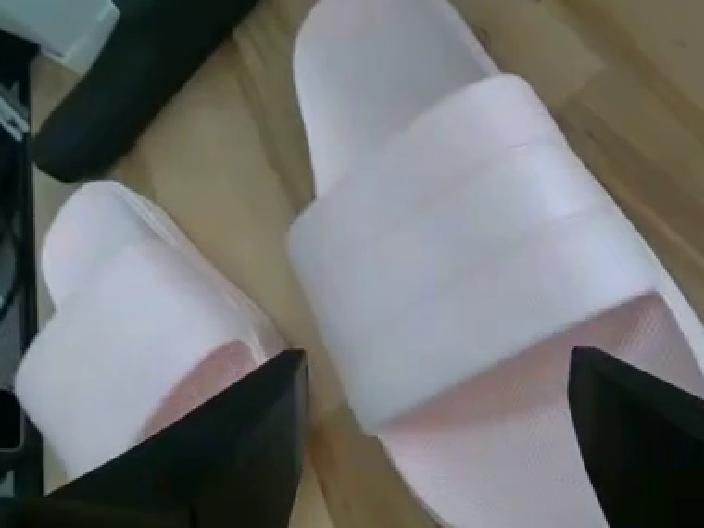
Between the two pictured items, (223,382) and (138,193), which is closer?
(223,382)

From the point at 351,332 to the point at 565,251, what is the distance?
0.211 feet

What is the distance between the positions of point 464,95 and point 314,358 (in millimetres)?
130

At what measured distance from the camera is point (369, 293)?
0.554ft

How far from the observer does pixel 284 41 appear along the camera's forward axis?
1.139 feet

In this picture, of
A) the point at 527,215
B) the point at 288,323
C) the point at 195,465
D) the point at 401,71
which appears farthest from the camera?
the point at 288,323

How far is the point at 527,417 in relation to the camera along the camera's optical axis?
0.178 metres

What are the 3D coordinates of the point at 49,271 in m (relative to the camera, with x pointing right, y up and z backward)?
(-0.174, -0.004, -0.356)

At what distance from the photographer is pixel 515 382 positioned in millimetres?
182

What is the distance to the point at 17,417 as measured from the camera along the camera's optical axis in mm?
363

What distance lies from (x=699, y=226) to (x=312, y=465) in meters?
0.159

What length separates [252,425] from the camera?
0.246 feet

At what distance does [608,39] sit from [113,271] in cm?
21.5

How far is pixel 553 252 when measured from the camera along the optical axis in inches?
5.67

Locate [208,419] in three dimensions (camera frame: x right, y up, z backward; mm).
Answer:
(-18, -20, -76)

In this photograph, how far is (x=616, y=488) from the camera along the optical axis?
0.085 meters

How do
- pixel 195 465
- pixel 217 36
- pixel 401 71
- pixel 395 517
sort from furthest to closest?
pixel 217 36 > pixel 401 71 > pixel 395 517 > pixel 195 465

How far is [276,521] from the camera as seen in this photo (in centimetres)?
8.6

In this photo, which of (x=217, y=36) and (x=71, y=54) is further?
(x=71, y=54)

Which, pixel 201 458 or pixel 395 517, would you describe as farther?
pixel 395 517

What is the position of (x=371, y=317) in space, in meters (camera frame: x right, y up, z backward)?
(0.006, -0.015, -0.168)

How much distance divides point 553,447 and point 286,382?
112 mm
